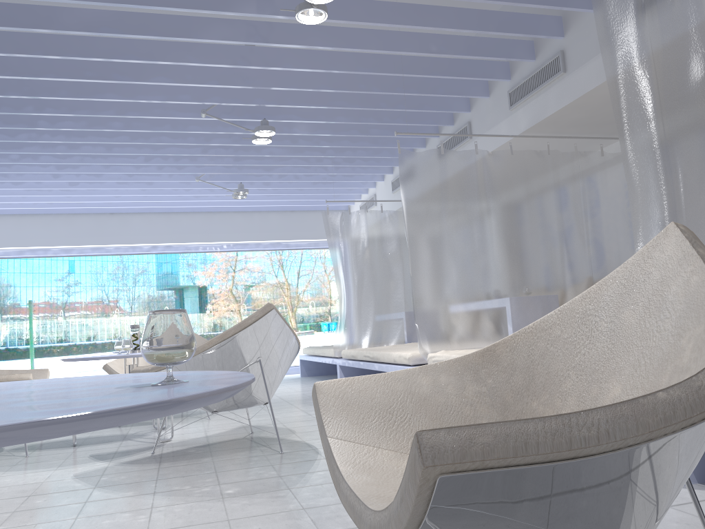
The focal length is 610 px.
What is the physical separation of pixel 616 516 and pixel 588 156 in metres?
4.42

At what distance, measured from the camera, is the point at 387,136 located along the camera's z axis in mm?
5988

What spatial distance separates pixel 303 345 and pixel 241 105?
625 centimetres

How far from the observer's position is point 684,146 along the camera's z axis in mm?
2281

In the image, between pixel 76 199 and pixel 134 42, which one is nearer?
pixel 134 42

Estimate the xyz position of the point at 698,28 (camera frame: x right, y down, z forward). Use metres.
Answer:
(1.31, -0.89, 2.31)

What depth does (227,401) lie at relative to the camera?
10.5 ft

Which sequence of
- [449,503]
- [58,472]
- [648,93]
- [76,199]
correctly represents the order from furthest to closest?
[76,199] → [58,472] → [648,93] → [449,503]

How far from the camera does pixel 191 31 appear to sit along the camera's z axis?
380 centimetres

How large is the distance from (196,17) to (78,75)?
3.48 feet

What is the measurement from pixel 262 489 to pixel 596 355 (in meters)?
1.55

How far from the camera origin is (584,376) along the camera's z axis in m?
1.26

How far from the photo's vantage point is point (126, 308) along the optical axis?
1014cm

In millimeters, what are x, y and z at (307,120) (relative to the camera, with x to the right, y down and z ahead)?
(-400, -1279, 5415)

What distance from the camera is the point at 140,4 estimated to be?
3.39m

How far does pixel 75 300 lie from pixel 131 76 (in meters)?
6.60

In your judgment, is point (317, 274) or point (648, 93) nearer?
point (648, 93)

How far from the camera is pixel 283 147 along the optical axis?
21.1 ft

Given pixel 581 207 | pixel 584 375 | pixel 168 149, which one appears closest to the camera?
pixel 584 375

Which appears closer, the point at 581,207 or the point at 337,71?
the point at 337,71

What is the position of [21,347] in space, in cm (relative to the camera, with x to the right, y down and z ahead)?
(-523, 131, 965)

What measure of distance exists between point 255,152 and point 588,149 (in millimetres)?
3228

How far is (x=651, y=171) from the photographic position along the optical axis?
86.9 inches
